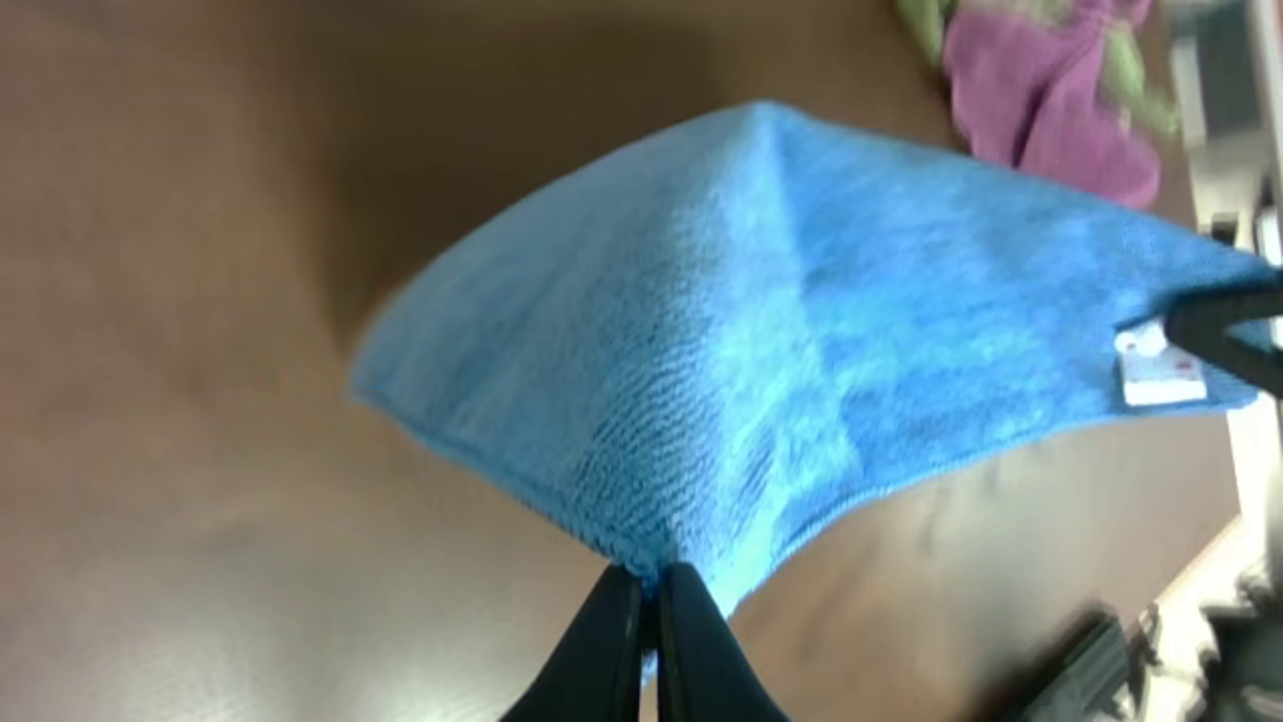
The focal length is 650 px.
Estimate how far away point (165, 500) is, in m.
0.29
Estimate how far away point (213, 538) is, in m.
0.29
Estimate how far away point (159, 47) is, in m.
0.29
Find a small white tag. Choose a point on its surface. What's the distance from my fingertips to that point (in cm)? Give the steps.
Where the fingertips would meet: pixel (639, 592), depth: about 9.5 cm
Small white tag: pixel (1159, 370), depth: about 20.5 cm
Forward = object depth - fingertip depth = 20.5 - 9.5 = 11.0 cm
Right of the fingertips: about 16.4 cm
Down from the fingertips: about -3.1 cm
Straight-line distance = sqrt(forward^2 + right^2 + down^2) = sqrt(11.0^2 + 16.4^2 + (-3.1)^2) = 20.0 cm
